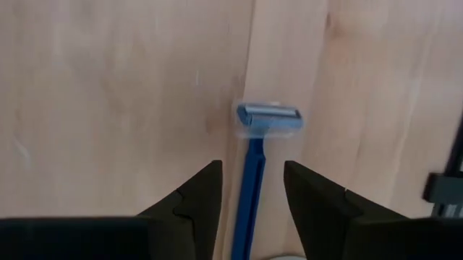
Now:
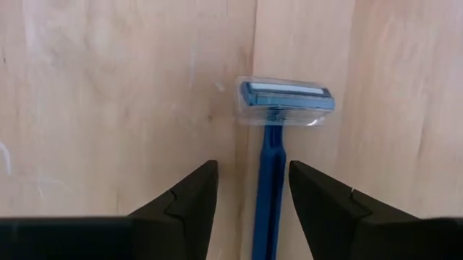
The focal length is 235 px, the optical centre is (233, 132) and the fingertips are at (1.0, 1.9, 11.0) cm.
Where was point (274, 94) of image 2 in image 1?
[262, 115]
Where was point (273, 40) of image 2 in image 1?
[261, 69]
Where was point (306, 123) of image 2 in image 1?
[282, 135]
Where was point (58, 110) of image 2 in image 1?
[75, 116]
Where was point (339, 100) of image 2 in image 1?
[305, 117]
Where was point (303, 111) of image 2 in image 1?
[282, 129]
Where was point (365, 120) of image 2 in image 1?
[322, 131]
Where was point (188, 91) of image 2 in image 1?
[191, 105]
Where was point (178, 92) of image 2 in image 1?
[183, 106]
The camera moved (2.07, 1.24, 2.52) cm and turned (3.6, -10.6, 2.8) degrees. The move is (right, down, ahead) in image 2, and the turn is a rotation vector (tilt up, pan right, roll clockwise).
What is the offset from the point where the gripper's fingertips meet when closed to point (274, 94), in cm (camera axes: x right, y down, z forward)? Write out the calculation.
Match in image 1: (262, 115)
Lens distortion: small
Without the rotation = (262, 115) rotated by (-3.6, 10.6, -2.8) degrees = (307, 127)
Disparity in x = 307 - 274 = 33 px
Pixels from centre = 307 - 233 = 74 px
Depth = (focal length * move right - pixels from centre * move ahead) / disparity = (235 * 2.07 - 74 * 2.52) / 33 = (486.45 - 186.48) / 33 = 299.97 / 33 = 9.1 cm
Right of the camera = (x - centre x) * depth / focal length = (274 - 233) * 9.1 / 235 = 1.6 cm
Down from the camera = (y - centre y) * depth / focal length = (94 - 132) * 9.1 / 235 = -1.5 cm
Offset = (right, down, depth) - fingertips = (1.6, -1.5, 9.1) - (1.0, 1.9, 11.0) = (0.6, -3.4, -1.9) cm
Between the fingers? no
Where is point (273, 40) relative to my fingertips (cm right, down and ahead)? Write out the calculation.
Match in image 1: (261, 69)
Lens distortion: small
Without the rotation = (261, 69) rotated by (-3.6, 10.6, -2.8) degrees = (303, 80)
Disparity in y = 80 - 40 = 40 px
Pixels from centre = 80 - 132 = -52 px
Depth = (focal length * move down - pixels from centre * move ahead) / disparity = (235 * 1.24 - (-52) * 2.52) / 40 = (291.4 - (-131.04)) / 40 = 422.44 / 40 = 10.6 cm
Right of the camera = (x - centre x) * depth / focal length = (273 - 233) * 10.6 / 235 = 1.8 cm
Down from the camera = (y - centre y) * depth / focal length = (40 - 132) * 10.6 / 235 = -4.1 cm
Offset = (right, down, depth) - fingertips = (1.8, -4.1, 10.6) - (1.0, 1.9, 11.0) = (0.8, -6.0, -0.4) cm
Between the fingers? no
